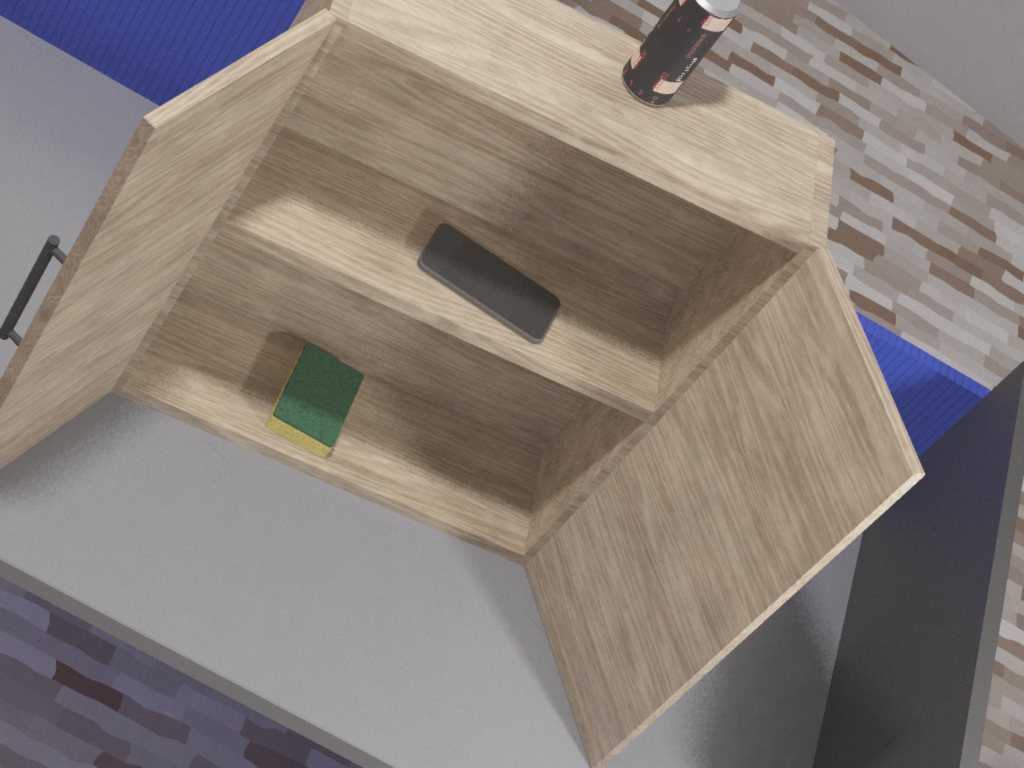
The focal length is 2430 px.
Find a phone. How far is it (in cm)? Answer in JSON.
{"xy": [489, 283], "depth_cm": 244.3}
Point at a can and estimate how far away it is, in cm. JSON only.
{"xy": [676, 47], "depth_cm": 219.3}
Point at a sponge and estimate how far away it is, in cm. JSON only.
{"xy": [315, 400], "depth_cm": 262.1}
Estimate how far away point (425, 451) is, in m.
2.689
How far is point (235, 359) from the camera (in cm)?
263.8
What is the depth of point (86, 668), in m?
3.398
